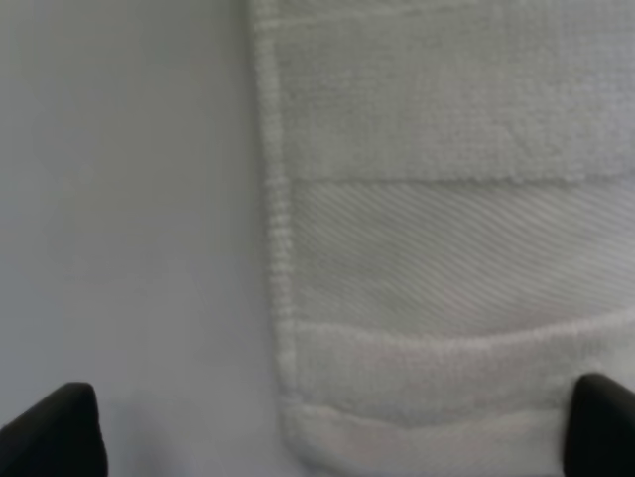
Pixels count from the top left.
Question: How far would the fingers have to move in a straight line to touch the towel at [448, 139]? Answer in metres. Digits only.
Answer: 0.054

